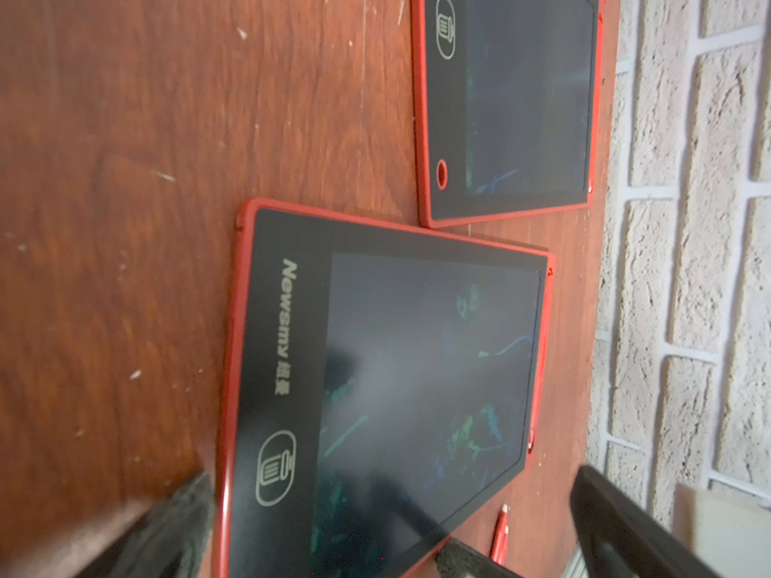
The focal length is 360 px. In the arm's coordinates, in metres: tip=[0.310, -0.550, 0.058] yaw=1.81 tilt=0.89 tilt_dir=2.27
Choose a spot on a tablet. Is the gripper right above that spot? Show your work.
Tablet: pixel (386, 346)
Where the gripper would land: (315, 428)
Offset right in the picture ≈ 0.033 m
Offset up in the picture ≈ 0.019 m
Picture right, in the arm's axes = (cos(yaw), sin(yaw)) = (cos(1.81), sin(1.81)) = (-0.237, 0.972)
Picture up, in the arm's axes = (-sin(yaw), cos(yaw)) = (-0.972, -0.237)
Move = offset right × picture right + offset up × picture up = 0.033 × (-0.237, 0.972) + 0.019 × (-0.972, -0.237) = (-0.026, 0.028) m
New position = tip + move = (0.310, -0.550) + (-0.026, 0.028) = (0.284, -0.522) m
Distance to move = √((-0.026)² + 0.028²) = 0.038 m
Lined up (within 0.02 m)? 0.038 ≥ 0.02, so no
